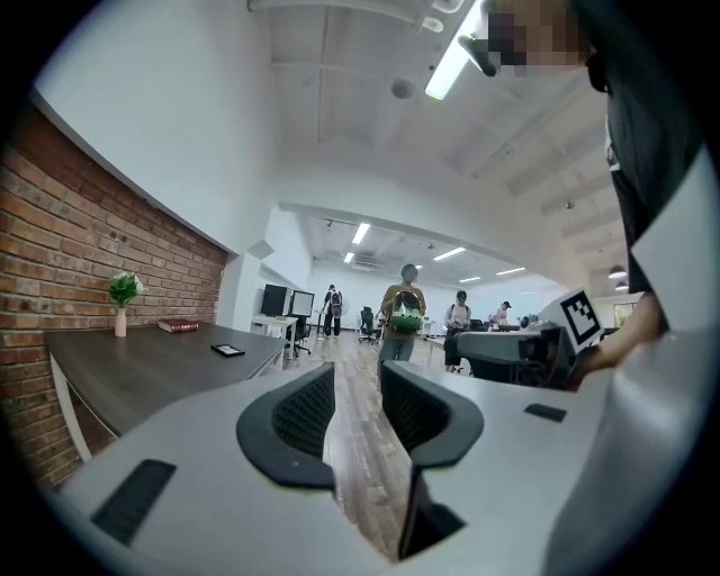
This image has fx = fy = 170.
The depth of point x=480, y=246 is 2203 mm.
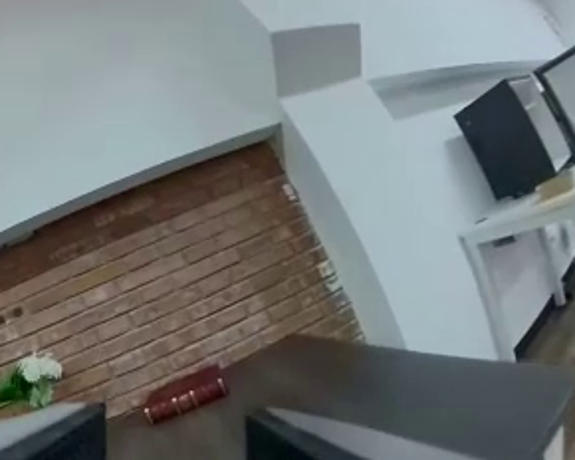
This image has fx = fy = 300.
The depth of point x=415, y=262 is 1036 mm.
